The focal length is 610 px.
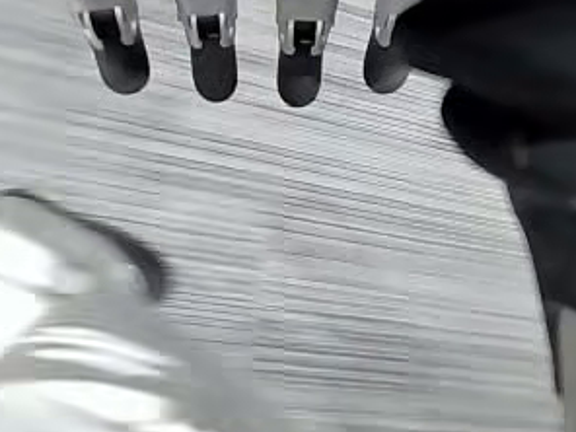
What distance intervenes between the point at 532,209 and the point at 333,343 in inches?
25.34

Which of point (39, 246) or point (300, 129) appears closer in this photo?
point (39, 246)

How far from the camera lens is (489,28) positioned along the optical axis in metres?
0.06

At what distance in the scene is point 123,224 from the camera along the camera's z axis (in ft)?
2.03

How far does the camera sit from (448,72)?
7.1 cm

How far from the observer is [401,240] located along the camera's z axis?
0.73 metres

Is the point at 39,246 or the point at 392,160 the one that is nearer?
the point at 39,246

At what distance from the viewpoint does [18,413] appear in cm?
14.0

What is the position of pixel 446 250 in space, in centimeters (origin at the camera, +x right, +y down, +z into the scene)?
(19.5, 4.1, 74.9)

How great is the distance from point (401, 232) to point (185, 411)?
61.0 cm

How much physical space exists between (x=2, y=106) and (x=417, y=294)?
19.51 inches

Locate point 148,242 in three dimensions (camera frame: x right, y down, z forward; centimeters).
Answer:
(-14.2, 2.6, 62.7)

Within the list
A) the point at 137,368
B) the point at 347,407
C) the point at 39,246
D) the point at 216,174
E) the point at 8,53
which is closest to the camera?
the point at 137,368

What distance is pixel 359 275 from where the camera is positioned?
2.325 ft

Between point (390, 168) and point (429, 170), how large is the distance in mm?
54

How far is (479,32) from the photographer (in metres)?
0.06

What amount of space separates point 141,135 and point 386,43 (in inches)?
20.77

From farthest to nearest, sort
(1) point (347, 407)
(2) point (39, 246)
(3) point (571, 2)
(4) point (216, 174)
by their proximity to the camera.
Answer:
1. (1) point (347, 407)
2. (4) point (216, 174)
3. (2) point (39, 246)
4. (3) point (571, 2)

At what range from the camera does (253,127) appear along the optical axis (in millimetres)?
663

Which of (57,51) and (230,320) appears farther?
(230,320)

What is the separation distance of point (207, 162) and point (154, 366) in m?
0.51

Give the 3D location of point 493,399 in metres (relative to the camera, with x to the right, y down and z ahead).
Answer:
(0.255, 0.227, 0.772)

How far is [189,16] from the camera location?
0.17m
